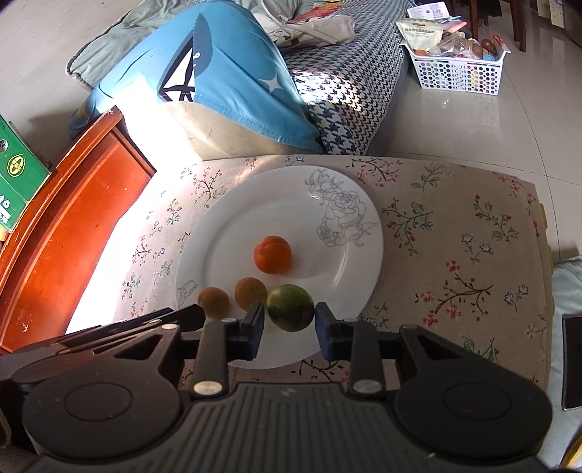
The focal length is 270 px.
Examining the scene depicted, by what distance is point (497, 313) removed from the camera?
0.479ft

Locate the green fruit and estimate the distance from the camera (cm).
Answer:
(290,307), 13.9 cm

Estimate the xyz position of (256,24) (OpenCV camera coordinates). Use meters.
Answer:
(-0.032, -0.232, 0.216)

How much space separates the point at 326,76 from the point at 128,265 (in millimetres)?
434

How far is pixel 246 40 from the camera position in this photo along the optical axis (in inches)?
8.56

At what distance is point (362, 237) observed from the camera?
0.687ft

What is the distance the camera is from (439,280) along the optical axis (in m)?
0.178

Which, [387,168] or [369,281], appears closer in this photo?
[369,281]

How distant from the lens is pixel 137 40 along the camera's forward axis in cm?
48.9

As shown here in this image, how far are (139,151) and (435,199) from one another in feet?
1.613

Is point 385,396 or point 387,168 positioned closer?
point 385,396

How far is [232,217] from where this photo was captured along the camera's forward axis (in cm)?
29.0

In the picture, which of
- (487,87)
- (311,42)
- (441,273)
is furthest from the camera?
(487,87)

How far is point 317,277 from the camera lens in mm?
217

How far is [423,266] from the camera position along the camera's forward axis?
19.0cm

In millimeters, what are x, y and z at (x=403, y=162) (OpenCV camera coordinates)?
(118, -83, 248)

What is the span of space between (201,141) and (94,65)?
0.463m

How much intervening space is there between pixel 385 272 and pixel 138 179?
0.456m
